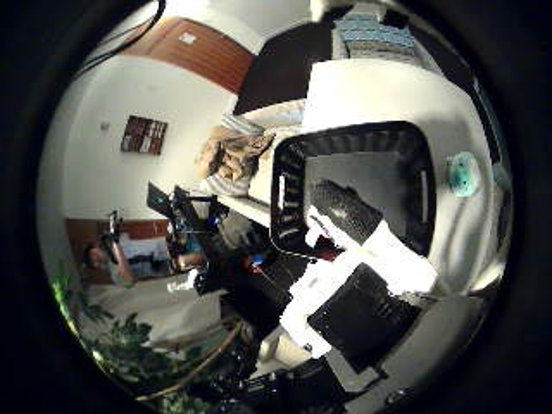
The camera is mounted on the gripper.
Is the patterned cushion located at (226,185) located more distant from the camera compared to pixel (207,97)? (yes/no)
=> no
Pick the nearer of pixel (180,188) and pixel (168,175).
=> pixel (180,188)
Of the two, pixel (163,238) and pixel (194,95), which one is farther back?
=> pixel (194,95)
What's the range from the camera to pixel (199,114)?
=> approx. 1.80 metres
